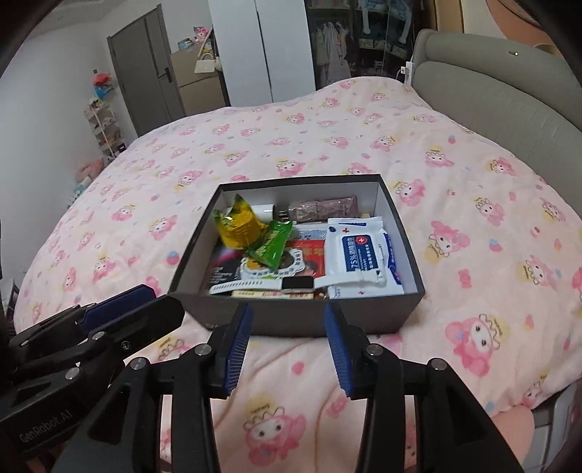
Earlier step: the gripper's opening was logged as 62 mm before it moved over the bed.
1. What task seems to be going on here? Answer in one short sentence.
A gripper seems to be picking up or sorting items in an open box on a bed.
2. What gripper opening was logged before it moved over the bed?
62 mm
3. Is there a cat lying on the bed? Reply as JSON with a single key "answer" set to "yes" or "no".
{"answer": "no"}
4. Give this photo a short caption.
Open box of packets on a patterned bed
5. Which of these two is further from the camera: the green packet seen at x=273, y=244, the dark grey box seen at x=382, y=313? Format: JSON
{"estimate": "green packet"}
